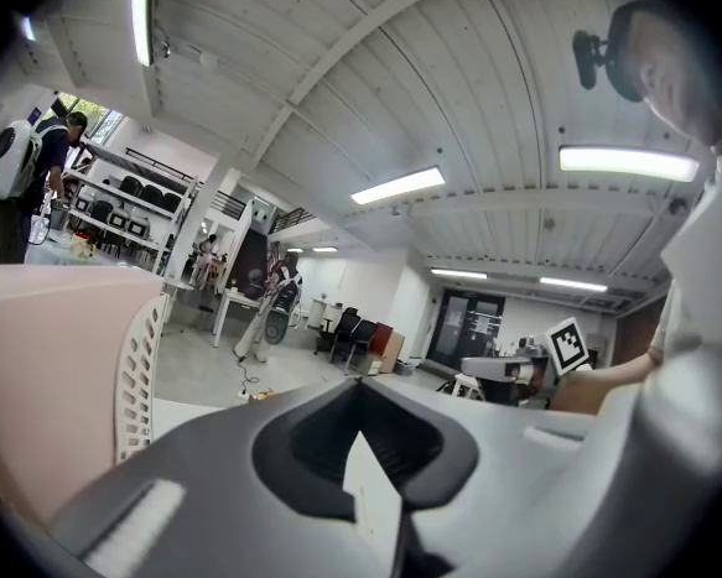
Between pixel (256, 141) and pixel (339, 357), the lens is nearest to pixel (256, 141).
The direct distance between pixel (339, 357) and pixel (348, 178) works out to 3.07 meters.
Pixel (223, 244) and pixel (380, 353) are 6.41 meters apart.
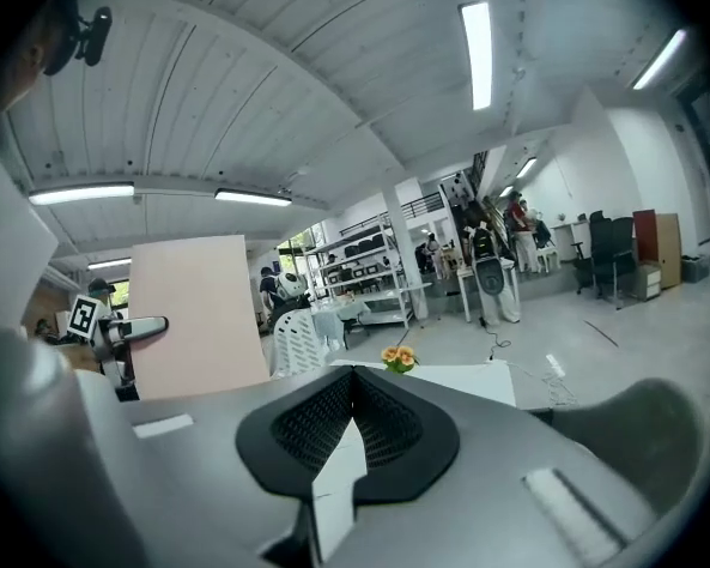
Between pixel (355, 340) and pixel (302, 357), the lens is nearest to pixel (302, 357).
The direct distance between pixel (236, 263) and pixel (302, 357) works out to 0.36 meters.
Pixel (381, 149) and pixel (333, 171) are 0.96 meters apart.
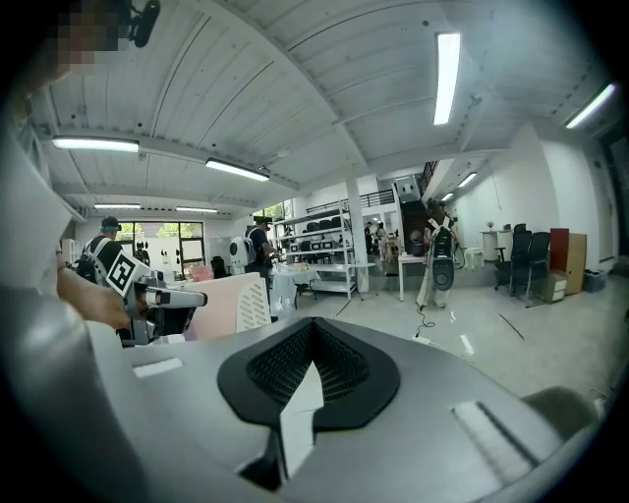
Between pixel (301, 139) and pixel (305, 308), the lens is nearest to pixel (301, 139).
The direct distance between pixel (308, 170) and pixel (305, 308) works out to 2.99 meters.
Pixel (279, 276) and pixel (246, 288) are 2.39 meters apart.
